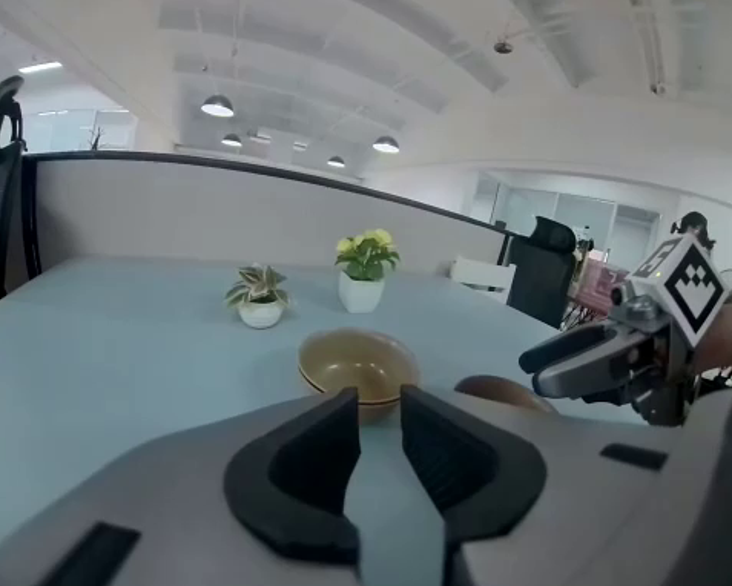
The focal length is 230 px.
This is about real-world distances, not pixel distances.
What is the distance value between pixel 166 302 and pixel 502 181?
18.210 ft

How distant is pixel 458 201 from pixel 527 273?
3631 mm

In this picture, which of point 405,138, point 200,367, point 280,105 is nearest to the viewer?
point 200,367

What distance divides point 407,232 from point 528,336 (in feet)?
1.665

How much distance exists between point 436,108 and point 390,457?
210.83 inches

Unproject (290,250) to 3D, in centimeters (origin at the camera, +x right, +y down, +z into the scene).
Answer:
(-21.1, -11.6, 62.5)

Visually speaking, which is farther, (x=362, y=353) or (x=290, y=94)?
(x=290, y=94)

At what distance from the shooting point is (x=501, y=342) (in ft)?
1.375

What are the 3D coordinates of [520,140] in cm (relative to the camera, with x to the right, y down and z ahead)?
(247.2, -240.1, 275.8)

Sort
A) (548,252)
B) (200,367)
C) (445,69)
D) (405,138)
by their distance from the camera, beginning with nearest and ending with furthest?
(200,367), (548,252), (445,69), (405,138)

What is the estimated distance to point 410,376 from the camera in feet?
0.746

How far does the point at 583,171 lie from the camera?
2109 mm

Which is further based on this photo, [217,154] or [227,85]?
[217,154]

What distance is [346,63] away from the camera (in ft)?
9.295

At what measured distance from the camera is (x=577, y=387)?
138 mm

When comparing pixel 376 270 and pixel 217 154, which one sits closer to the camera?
pixel 376 270

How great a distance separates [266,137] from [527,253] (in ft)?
19.805

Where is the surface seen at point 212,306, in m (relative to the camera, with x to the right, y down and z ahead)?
(-0.253, 0.026, 0.347)

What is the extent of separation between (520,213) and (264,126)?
6203mm

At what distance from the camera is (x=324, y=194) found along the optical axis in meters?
0.606

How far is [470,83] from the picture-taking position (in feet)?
9.203

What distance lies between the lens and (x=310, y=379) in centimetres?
18.6

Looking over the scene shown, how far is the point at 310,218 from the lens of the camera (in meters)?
0.615
